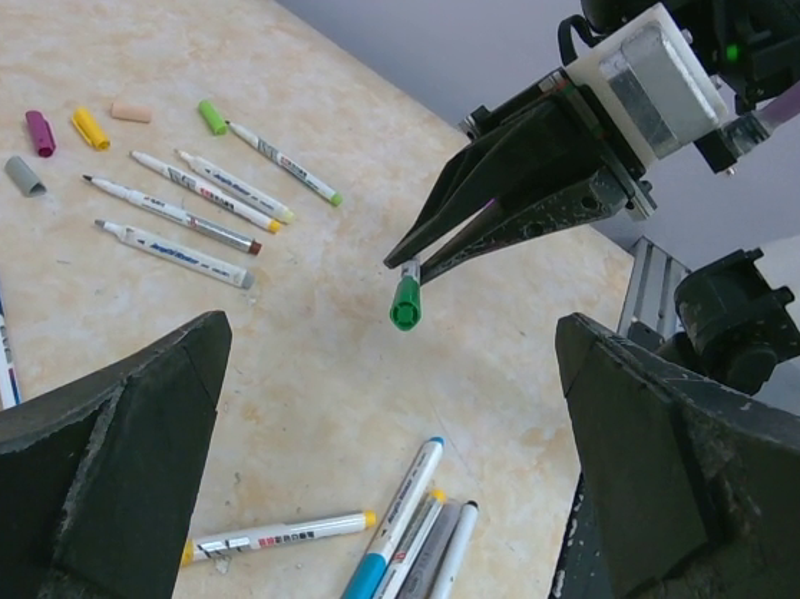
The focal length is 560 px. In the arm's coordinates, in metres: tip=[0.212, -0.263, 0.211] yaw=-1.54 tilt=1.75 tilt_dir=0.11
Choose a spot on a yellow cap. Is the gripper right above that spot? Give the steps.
Yellow cap: pixel (85, 125)
Spot straight below the gripper: (231, 595)
Offset right in the picture ≈ -0.193 m
Offset up in the picture ≈ 0.293 m
Picture right, in the arm's axes = (cos(yaw), sin(yaw)) = (cos(-1.54), sin(-1.54)) = (0.031, -1.000)
Picture up, in the arm's axes = (-sin(yaw), cos(yaw)) = (1.000, 0.031)
Move = offset right * picture right + offset up * picture up = -0.193 * (0.031, -1.000) + 0.293 * (1.000, 0.031) = (0.287, 0.202) m
Goal = tip + move = (0.212, -0.263) + (0.287, 0.202) = (0.499, -0.061) m
Distance to move = sqrt(0.287^2 + 0.202^2) = 0.351 m
Lined up (within 0.02 m)? 0.351 >= 0.02, so no
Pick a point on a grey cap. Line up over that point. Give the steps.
Grey cap: pixel (17, 169)
Spot straight below the gripper: (231, 595)
Offset right in the picture ≈ -0.205 m
Offset up in the picture ≈ 0.219 m
Picture right, in the arm's axes = (cos(yaw), sin(yaw)) = (cos(-1.54), sin(-1.54)) = (0.031, -1.000)
Picture up, in the arm's axes = (-sin(yaw), cos(yaw)) = (1.000, 0.031)
Move = offset right * picture right + offset up * picture up = -0.205 * (0.031, -1.000) + 0.219 * (1.000, 0.031) = (0.213, 0.212) m
Goal = tip + move = (0.212, -0.263) + (0.213, 0.212) = (0.425, -0.051) m
Distance to move = sqrt(0.213^2 + 0.212^2) = 0.301 m
Lined up before the move (within 0.02 m)? 0.301 >= 0.02, so no
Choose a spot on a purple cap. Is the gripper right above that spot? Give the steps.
Purple cap: pixel (40, 132)
Spot straight below the gripper: (231, 595)
Offset right in the picture ≈ -0.212 m
Offset up in the picture ≈ 0.264 m
Picture right, in the arm's axes = (cos(yaw), sin(yaw)) = (cos(-1.54), sin(-1.54)) = (0.031, -1.000)
Picture up, in the arm's axes = (-sin(yaw), cos(yaw)) = (1.000, 0.031)
Move = offset right * picture right + offset up * picture up = -0.212 * (0.031, -1.000) + 0.264 * (1.000, 0.031) = (0.257, 0.220) m
Goal = tip + move = (0.212, -0.263) + (0.257, 0.220) = (0.469, -0.043) m
Distance to move = sqrt(0.257^2 + 0.220^2) = 0.338 m
Lined up (within 0.02 m)? 0.338 >= 0.02, so no
